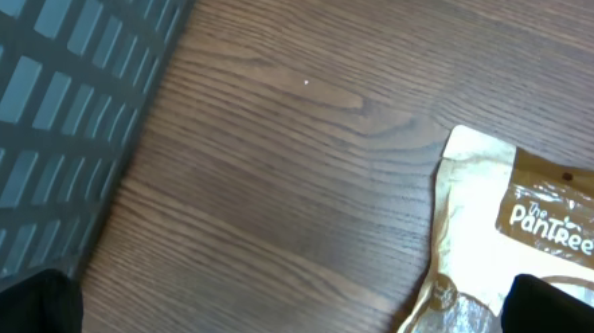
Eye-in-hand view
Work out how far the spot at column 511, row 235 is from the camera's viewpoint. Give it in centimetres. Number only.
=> 28.3
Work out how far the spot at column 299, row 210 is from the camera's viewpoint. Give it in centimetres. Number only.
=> 31.5
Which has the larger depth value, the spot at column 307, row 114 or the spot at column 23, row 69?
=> spot at column 307, row 114
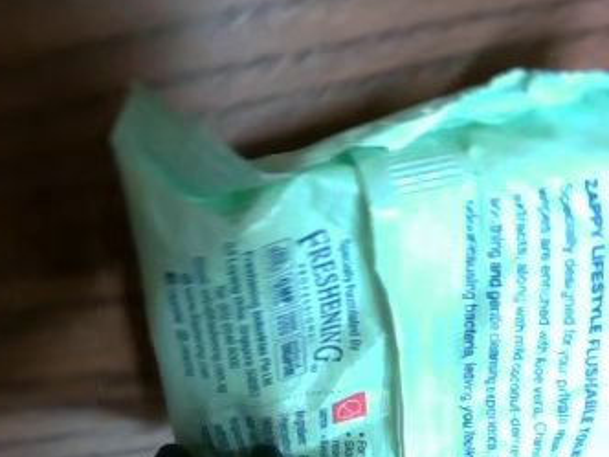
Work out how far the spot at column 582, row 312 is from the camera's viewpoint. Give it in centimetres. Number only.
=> 9.4
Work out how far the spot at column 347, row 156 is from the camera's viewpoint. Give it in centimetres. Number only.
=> 8.2
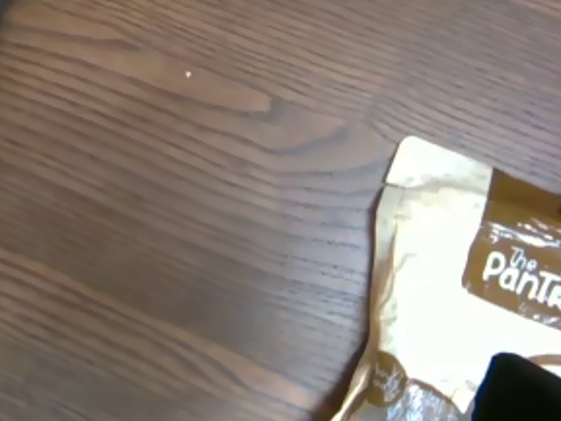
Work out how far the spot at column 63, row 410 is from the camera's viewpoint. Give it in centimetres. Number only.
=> 30.4
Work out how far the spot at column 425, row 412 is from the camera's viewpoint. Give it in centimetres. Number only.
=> 29.1
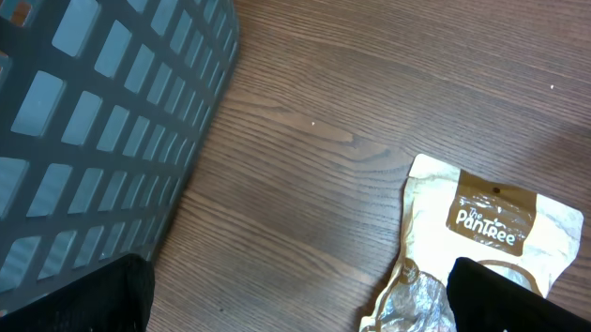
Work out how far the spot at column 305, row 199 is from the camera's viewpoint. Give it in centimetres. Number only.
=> 31.5
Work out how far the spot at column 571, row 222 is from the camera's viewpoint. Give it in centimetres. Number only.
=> 27.4
